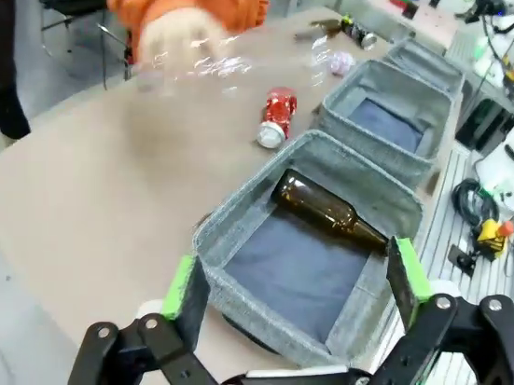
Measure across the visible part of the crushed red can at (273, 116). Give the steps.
True size ≈ 4.9 cm
Edges: (262, 114), (290, 121)
Size in the image = √((290 - 262)² + (121 - 114)²) = 29 px
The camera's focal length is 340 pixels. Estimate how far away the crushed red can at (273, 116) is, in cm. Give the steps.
Distance from the camera = focal length × true size / size in the image = 340 × 4.9 / 29 = 57.4 cm
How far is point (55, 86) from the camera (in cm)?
163.3
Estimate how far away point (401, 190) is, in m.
0.481
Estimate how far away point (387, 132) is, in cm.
69.9
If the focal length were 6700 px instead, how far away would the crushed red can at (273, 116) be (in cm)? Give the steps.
Distance from the camera = focal length × true size / size in the image = 6700 × 4.9 / 29 = 1132.1 cm
